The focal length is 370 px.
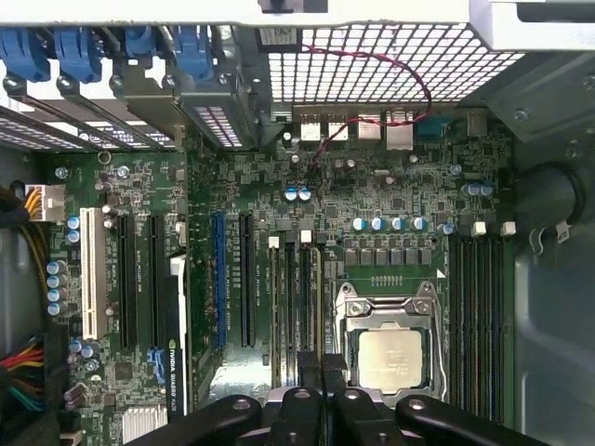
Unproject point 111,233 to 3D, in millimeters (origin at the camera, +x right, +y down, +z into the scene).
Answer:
(-125, 4, 249)

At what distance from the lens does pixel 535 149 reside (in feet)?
0.759

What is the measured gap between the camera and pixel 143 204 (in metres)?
0.251

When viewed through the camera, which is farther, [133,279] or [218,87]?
[133,279]

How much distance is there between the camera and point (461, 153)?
10.10 inches

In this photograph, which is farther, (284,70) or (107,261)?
(107,261)

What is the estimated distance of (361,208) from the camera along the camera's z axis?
10.02 inches

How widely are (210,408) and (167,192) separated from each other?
0.176 meters

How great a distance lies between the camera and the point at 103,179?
0.249 metres

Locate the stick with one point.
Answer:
[318, 297]

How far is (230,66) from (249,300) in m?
0.156

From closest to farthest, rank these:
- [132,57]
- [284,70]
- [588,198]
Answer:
[132,57] → [284,70] → [588,198]

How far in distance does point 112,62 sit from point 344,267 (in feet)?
0.586

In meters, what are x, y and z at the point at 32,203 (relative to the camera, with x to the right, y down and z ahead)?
(-0.159, -0.015, 0.219)

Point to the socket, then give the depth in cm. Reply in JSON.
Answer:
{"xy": [395, 358], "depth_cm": 24.9}

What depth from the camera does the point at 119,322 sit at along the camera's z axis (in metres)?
0.242

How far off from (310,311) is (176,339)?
97mm

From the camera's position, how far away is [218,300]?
0.238 meters

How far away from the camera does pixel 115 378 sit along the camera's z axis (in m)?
0.250
